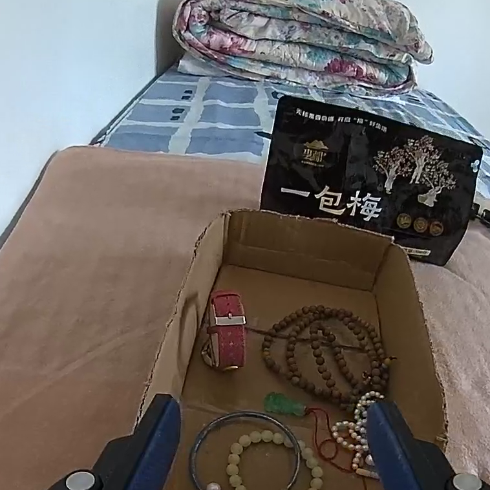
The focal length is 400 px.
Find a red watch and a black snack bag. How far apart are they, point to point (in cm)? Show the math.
Red watch: pixel (228, 330), depth ≈ 26.1 cm
Black snack bag: pixel (372, 185), depth ≈ 40.5 cm
Offset across the image ≈ 19.7 cm
Depth offset = 40.5 - 26.1 = 14.4 cm
Straight-line distance = √(offset across the image² + depth offset²) = √(19.7² + 14.4²) = 24.4 cm
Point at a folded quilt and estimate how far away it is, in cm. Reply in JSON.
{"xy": [295, 33], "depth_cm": 91.6}
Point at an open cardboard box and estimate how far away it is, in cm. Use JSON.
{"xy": [424, 340], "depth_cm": 27.4}
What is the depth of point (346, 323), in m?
0.337
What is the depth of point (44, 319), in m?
0.305
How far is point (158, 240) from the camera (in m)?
0.402
